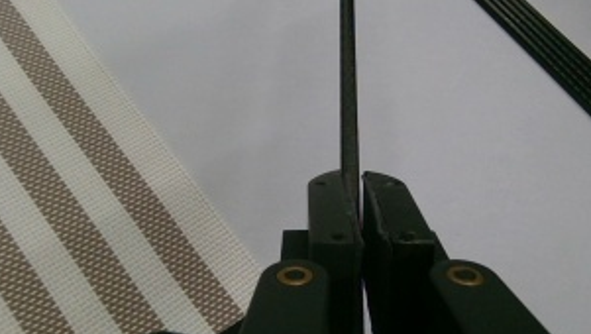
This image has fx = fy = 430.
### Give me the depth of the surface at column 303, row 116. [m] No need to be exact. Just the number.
0.18

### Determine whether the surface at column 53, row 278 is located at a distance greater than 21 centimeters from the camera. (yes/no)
no

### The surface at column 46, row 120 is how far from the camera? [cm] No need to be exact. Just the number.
16

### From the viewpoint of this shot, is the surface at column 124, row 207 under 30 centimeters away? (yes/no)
yes

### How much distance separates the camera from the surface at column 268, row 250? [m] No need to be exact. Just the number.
0.16

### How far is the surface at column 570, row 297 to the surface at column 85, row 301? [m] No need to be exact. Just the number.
0.18

